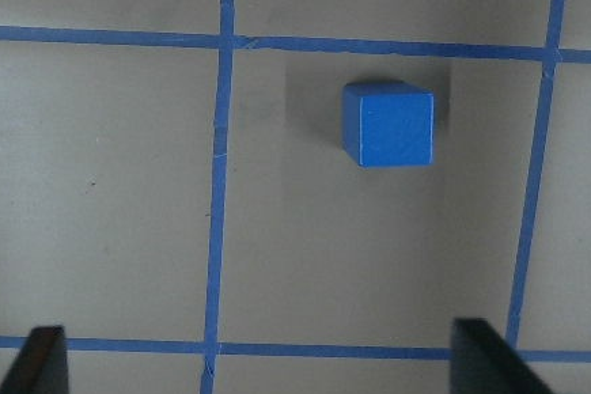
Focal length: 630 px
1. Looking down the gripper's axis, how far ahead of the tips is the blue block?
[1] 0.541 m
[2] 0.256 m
2
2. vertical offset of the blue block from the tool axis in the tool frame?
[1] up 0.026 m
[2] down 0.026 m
1
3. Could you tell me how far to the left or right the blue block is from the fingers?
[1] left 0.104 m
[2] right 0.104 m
2
